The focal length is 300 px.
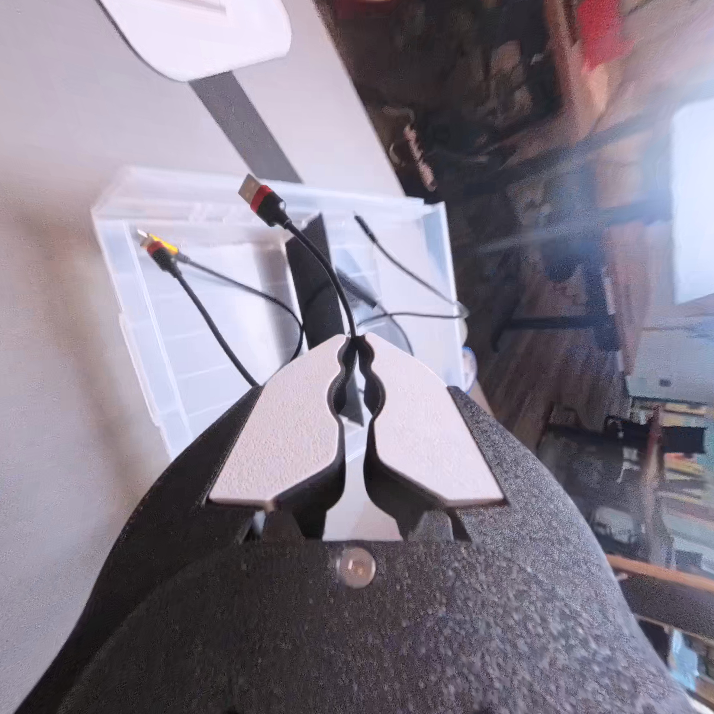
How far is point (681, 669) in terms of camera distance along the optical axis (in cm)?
395.9

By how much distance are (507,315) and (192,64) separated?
7.777 ft

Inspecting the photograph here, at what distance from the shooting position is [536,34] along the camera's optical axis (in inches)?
40.01

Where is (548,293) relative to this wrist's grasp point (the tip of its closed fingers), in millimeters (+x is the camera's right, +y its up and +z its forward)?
(1740, 570, 2574)

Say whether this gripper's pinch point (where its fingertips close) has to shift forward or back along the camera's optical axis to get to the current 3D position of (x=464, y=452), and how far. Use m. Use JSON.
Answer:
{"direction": "back", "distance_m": 0.071}

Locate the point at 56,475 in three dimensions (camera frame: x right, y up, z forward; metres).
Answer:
(-0.210, -0.083, 0.209)

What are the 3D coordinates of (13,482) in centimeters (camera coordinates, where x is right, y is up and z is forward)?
(-22.5, -8.2, 19.7)

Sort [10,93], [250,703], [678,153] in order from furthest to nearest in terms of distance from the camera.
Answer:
[678,153] → [10,93] → [250,703]

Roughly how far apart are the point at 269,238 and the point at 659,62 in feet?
7.882

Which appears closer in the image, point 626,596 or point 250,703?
point 250,703

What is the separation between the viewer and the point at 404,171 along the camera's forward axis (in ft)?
4.855

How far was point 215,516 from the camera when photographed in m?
0.061

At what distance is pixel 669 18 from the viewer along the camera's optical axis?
58.99 inches

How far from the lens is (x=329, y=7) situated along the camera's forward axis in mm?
1210

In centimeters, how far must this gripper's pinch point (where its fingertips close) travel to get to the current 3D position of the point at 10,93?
27.7

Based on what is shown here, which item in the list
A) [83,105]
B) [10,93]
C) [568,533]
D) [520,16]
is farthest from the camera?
[520,16]

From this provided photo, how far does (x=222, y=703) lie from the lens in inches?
1.46

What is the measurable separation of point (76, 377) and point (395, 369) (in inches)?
9.50

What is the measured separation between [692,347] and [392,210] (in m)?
5.878

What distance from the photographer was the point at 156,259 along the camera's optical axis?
0.217 metres

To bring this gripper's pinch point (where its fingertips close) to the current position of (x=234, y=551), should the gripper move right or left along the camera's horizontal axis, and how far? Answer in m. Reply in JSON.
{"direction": "left", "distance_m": 0.021}

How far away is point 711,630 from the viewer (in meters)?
0.561

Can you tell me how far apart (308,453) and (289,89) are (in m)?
0.392

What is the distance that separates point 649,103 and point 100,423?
8.481 ft

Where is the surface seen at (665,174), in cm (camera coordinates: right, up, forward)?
(28.9, 17.0, 28.0)

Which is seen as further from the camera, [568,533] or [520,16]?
[520,16]

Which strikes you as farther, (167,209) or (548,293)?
(548,293)
